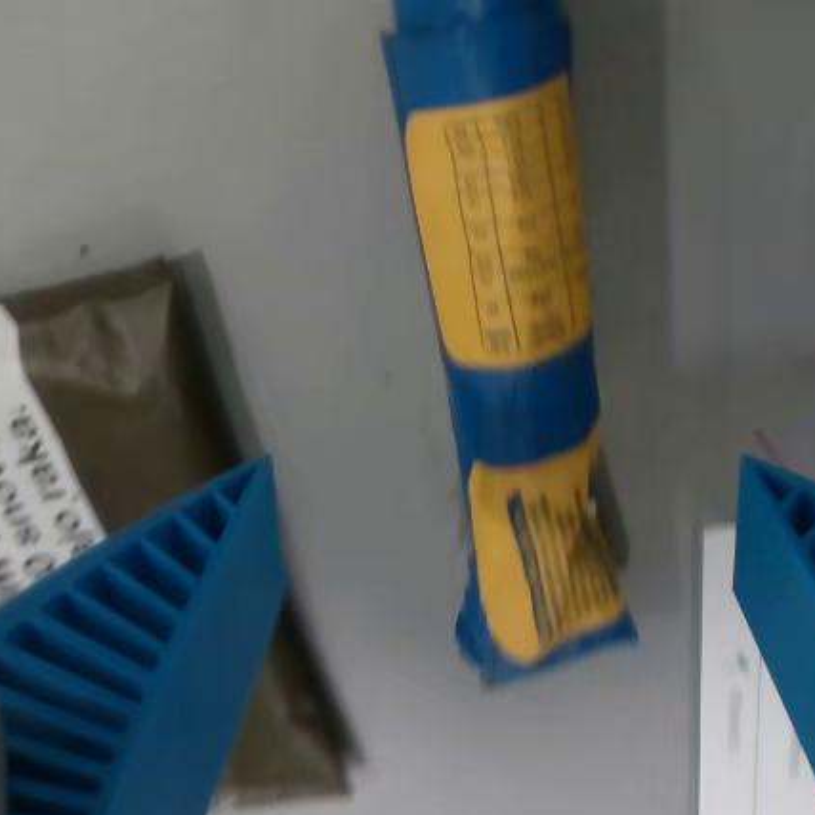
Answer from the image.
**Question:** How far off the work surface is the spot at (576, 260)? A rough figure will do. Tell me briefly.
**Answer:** Its height is 3cm.

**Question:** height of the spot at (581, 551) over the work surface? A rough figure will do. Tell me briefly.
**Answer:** It's 3cm up.

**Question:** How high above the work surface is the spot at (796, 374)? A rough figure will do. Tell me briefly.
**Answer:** Its height is 0cm.

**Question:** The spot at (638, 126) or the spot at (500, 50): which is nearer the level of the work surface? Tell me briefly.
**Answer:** It's the spot at (638, 126).

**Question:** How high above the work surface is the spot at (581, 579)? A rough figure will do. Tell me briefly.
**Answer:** It's 3cm up.

